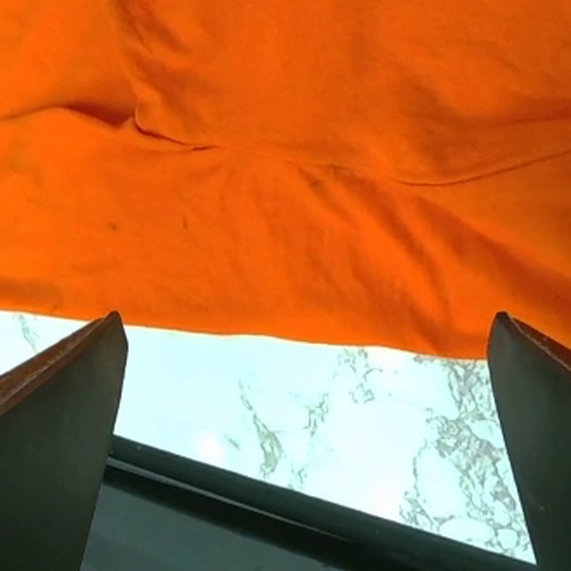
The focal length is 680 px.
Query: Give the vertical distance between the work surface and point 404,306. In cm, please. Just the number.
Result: 0.0
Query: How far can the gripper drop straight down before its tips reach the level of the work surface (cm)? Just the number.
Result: 12.7
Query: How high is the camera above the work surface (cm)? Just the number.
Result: 25.0
